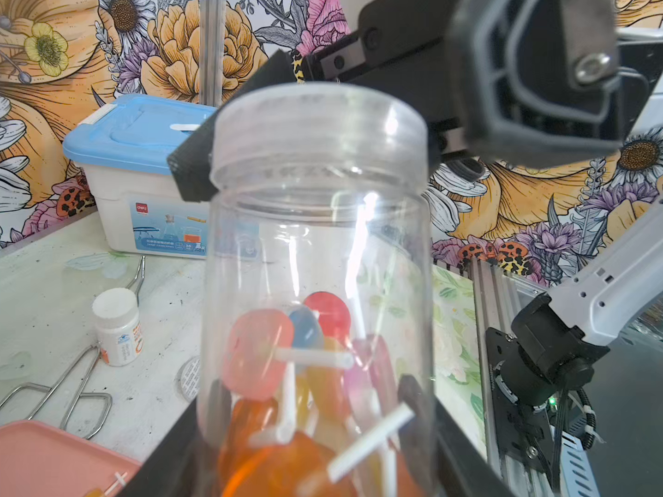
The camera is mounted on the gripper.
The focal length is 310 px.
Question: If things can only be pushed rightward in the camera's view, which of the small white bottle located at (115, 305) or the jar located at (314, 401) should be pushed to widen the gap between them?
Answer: the jar

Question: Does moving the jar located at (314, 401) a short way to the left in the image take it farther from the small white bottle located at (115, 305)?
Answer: no

